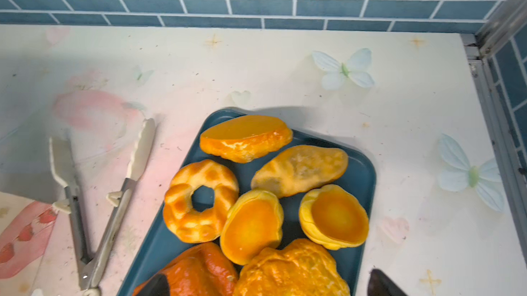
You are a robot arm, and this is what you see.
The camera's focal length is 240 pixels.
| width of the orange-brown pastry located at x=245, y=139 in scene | 2.5 inches |
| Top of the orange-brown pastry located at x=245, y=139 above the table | 2.8 inches |
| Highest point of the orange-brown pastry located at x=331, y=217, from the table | 2.9 inches |
